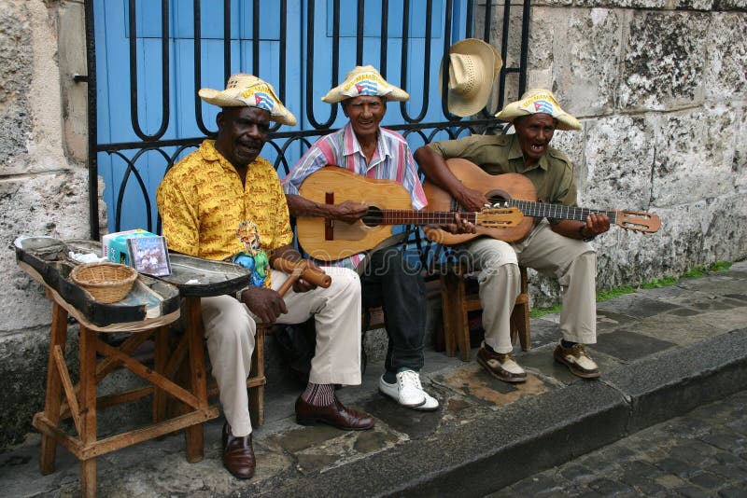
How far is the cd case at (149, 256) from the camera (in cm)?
290.2
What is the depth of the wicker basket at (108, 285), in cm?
268.0
